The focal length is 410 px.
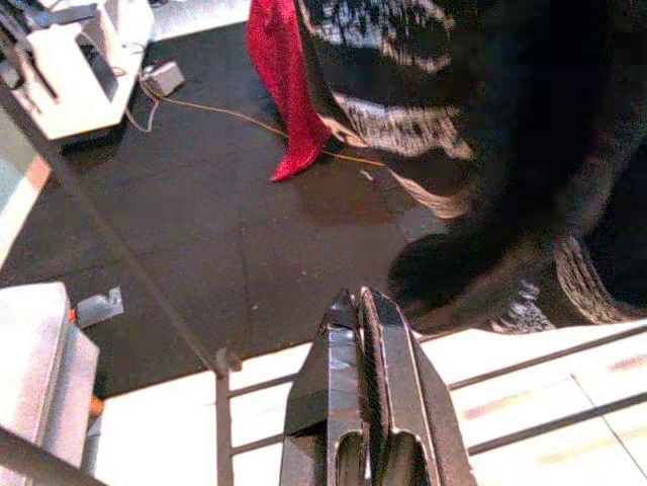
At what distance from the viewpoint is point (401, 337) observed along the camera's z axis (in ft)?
0.268

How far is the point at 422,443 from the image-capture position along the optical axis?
65 millimetres

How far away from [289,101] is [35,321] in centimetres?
86.7

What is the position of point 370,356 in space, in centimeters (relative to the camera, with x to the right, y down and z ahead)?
(0.9, 2.2, 8.0)

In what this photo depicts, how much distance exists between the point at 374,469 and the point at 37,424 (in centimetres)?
71.4

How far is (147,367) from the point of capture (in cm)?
94.2

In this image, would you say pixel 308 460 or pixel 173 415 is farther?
pixel 173 415

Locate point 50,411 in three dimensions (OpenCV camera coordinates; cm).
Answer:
(-43.3, 26.5, 64.2)

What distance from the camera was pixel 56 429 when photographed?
64.4 cm

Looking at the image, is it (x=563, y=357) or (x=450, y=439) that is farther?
(x=563, y=357)

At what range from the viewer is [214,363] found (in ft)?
2.592

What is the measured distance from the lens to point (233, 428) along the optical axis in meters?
0.835

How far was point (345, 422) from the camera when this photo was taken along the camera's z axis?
0.067 m

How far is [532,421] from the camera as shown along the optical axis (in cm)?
76.2

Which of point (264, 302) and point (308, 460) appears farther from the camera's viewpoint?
point (264, 302)

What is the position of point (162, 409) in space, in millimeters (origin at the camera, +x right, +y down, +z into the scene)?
(-351, 357, 876)

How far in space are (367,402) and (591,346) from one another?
94.1 centimetres

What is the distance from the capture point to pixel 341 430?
0.066m

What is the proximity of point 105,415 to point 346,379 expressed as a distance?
3.303ft

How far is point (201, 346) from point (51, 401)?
235 mm

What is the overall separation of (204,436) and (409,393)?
2.889 ft
